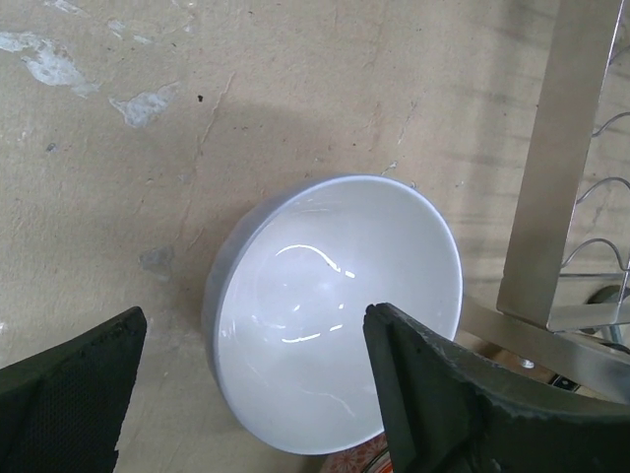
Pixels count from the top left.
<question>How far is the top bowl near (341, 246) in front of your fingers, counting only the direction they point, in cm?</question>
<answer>Approx. 6.6 centimeters</answer>
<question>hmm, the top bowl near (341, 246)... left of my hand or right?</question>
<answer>Right</answer>
